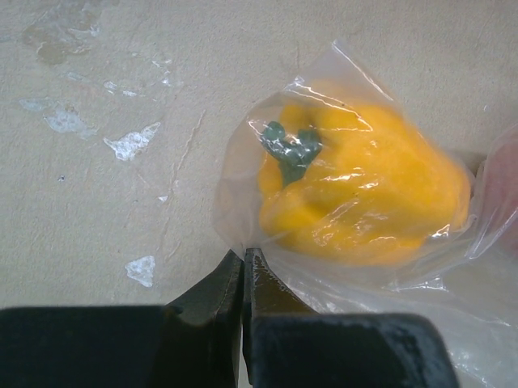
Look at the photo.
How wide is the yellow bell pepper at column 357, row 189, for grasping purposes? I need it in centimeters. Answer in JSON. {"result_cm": 7.3}
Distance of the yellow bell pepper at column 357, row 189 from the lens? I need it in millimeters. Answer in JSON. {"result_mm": 133}
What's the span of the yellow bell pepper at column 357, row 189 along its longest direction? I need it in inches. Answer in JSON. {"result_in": 4.1}
